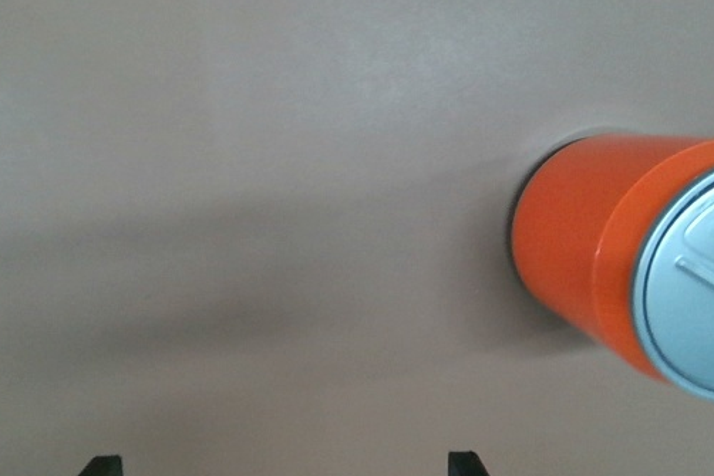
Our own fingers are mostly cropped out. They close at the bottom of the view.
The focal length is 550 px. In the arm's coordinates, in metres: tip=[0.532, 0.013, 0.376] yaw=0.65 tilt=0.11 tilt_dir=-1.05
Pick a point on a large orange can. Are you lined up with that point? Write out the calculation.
Large orange can: at (643, 233)
Spot straight below the gripper: (313, 236)
Gap right in the image: about 0.211 m
Gap up in the image: about 0.034 m
Image right, in the arm's axes = (cos(yaw), sin(yaw)) = (cos(0.65), sin(0.65)) = (0.796, 0.605)
Image up, in the arm's axes = (-sin(yaw), cos(yaw)) = (-0.605, 0.796)
Move = gap right * image right + gap up * image up = 0.211 * (0.796, 0.605) + 0.034 * (-0.605, 0.796) = (0.147, 0.155) m
New position = tip + move = (0.532, 0.013) + (0.147, 0.155) = (0.679, 0.168) m
Distance to move = sqrt(0.147^2 + 0.155^2) = 0.214 m
Lined up (within 0.02 m)? 0.214 >= 0.02, so no
